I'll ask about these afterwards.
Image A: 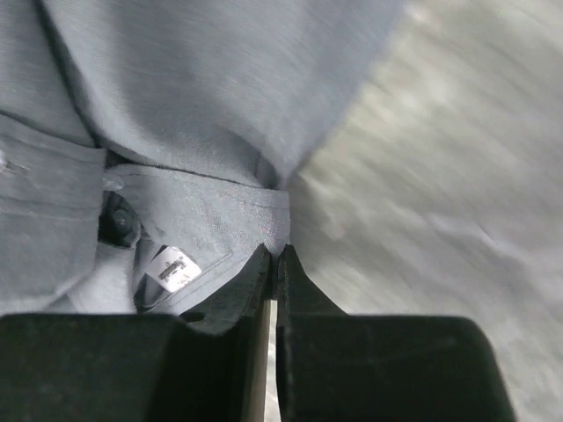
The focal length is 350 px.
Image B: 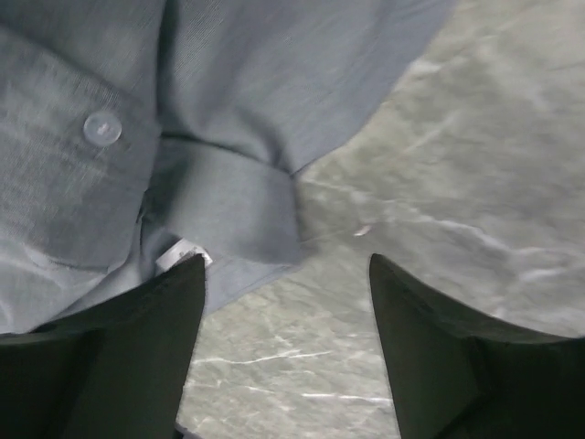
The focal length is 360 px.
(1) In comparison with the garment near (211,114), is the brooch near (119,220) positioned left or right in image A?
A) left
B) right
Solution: A
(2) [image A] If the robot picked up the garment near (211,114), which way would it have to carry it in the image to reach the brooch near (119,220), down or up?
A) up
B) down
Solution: B
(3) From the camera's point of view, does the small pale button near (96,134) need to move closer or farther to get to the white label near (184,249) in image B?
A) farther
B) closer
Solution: A
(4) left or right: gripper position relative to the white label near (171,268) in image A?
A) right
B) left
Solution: A
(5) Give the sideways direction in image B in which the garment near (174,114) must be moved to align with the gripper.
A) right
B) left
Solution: A
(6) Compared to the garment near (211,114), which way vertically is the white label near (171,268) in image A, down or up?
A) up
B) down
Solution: B
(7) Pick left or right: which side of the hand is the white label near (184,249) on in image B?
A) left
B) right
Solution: A
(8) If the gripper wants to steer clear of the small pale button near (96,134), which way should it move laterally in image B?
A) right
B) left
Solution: A
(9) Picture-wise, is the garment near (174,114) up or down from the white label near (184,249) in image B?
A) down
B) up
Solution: B
